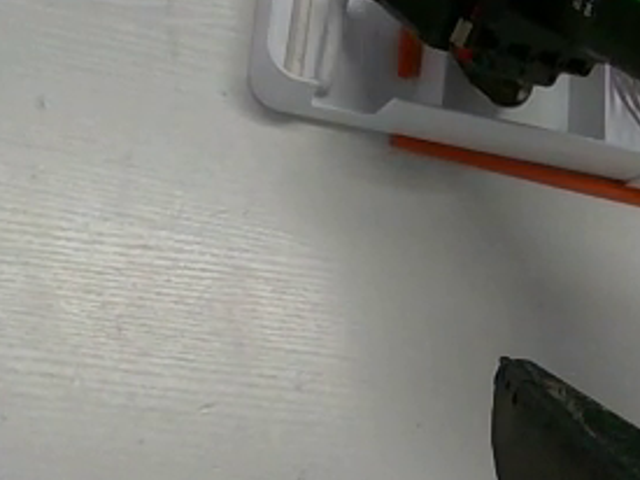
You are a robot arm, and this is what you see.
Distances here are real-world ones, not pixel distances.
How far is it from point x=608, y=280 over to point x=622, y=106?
8.7 centimetres.

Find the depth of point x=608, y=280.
44.5 centimetres.

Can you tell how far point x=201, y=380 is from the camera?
37.5 centimetres.

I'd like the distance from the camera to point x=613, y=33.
30.3 centimetres.

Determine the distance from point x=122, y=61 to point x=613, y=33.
20.3 centimetres.

